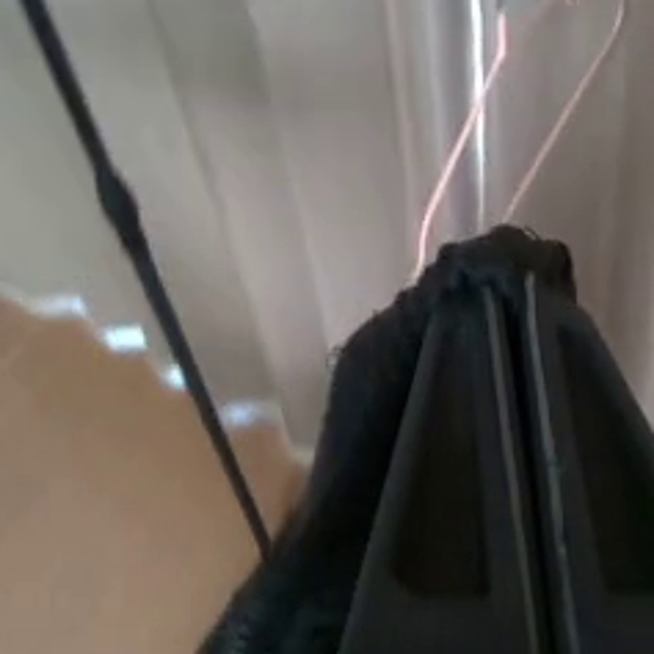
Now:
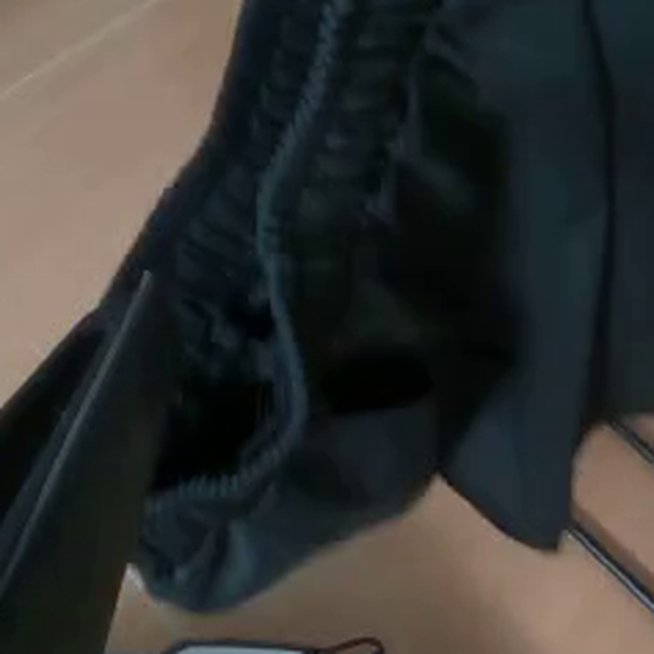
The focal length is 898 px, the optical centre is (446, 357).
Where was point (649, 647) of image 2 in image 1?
out of view
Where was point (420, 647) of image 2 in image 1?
out of view
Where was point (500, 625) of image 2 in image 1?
out of view
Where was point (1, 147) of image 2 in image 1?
out of view
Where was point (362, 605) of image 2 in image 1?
out of view
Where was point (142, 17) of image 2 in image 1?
out of view
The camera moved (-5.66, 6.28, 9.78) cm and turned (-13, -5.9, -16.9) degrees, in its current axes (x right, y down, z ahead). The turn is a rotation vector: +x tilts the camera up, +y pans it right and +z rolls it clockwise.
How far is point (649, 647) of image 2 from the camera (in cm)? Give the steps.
In image 1: out of view, so can't triangulate
Estimated depth ≈ 126.4 cm
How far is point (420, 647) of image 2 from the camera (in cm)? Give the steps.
In image 1: out of view, so can't triangulate
Estimated depth ≈ 126.4 cm
